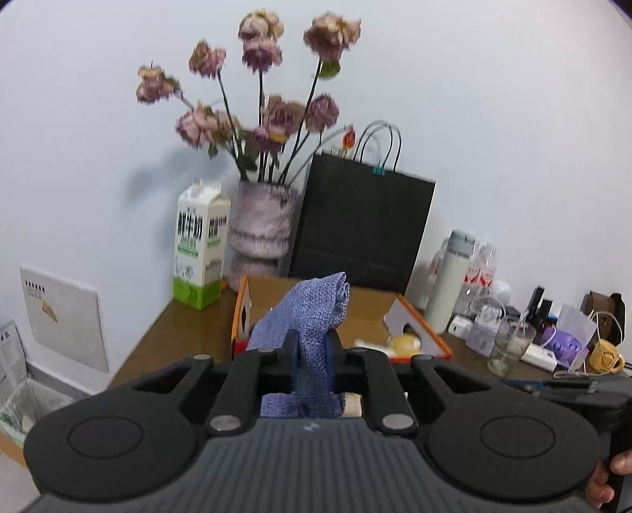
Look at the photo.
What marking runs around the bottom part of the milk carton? A green band
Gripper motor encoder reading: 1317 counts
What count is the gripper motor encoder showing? 1317 counts
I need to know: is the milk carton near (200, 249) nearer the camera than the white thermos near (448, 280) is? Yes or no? Yes
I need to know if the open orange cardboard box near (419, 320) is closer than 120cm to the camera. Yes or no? Yes
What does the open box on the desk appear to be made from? Cardboard
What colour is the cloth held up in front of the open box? Blue
